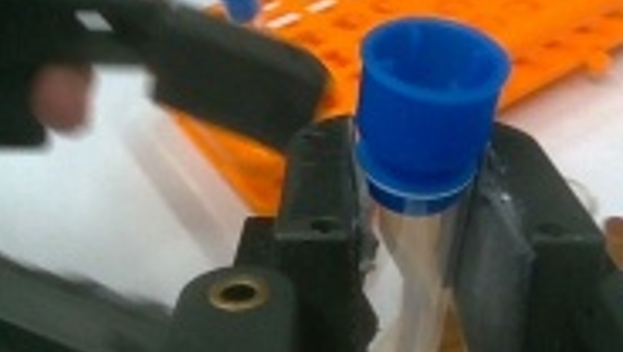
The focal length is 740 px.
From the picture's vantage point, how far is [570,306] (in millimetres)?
74

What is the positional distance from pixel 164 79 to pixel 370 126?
0.336ft

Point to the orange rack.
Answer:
(465, 5)

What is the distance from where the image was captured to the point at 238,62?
0.16 metres

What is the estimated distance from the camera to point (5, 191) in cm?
35.5

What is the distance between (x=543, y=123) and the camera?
34.7 cm

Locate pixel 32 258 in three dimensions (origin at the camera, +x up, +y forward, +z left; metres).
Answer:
(-0.035, 0.319, 0.119)

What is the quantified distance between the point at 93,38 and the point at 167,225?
6.89 inches

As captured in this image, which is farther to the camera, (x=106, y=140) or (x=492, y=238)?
(x=106, y=140)

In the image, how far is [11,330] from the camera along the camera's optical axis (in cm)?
8.9

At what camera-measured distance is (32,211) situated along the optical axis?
342mm

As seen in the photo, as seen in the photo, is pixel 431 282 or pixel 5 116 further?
pixel 5 116

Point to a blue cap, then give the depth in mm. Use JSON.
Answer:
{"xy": [428, 120], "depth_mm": 67}

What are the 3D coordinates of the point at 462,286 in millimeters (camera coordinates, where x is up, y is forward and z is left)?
(-13, 90, -18)

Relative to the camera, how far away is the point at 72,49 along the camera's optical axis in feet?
0.52

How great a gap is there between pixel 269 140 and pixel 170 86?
0.083ft

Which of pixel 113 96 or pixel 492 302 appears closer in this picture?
pixel 492 302

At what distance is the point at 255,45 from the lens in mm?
160
